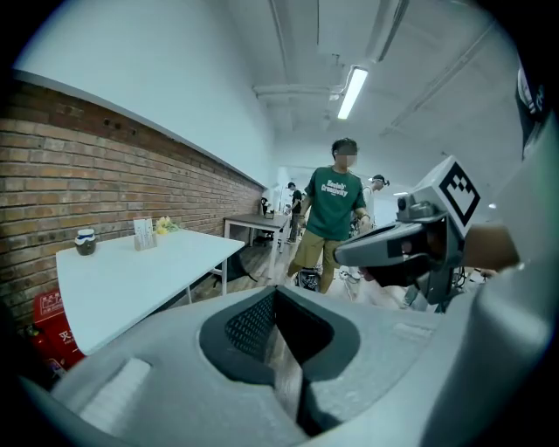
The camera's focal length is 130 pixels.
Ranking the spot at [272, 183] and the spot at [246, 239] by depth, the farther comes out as the spot at [272, 183].
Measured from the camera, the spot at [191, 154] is 1.00 m away.
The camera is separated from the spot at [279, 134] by 3.17 m.
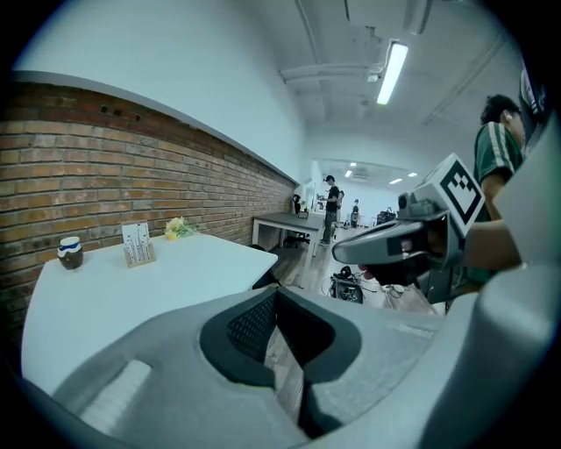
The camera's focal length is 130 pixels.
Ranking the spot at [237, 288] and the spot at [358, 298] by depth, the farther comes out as the spot at [358, 298].
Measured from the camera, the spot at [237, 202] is 1.31 m away.
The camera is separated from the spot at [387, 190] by 3.59 m.
